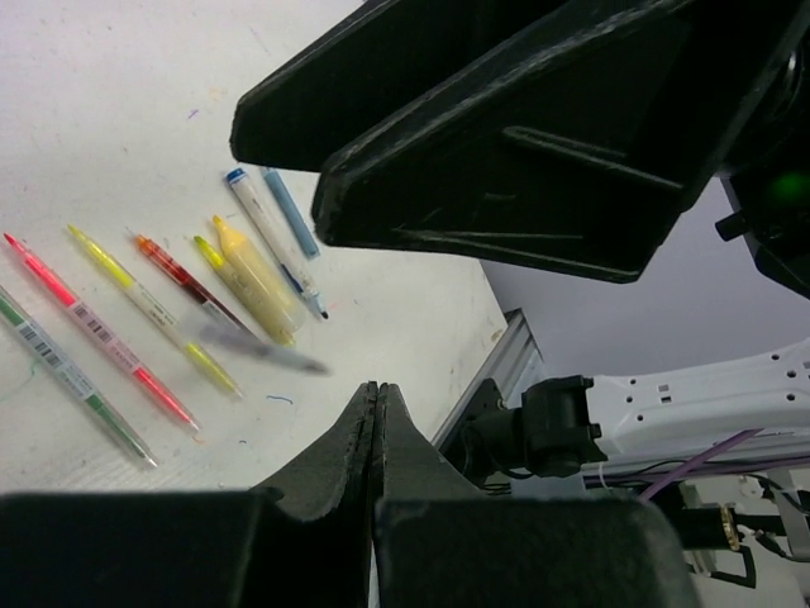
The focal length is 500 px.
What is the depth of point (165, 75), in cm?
36.3
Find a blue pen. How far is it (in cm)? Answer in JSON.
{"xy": [301, 240], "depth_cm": 42.9}
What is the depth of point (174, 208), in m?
0.337
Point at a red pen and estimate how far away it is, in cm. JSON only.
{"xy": [215, 309], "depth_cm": 33.3}
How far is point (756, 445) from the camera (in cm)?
67.8
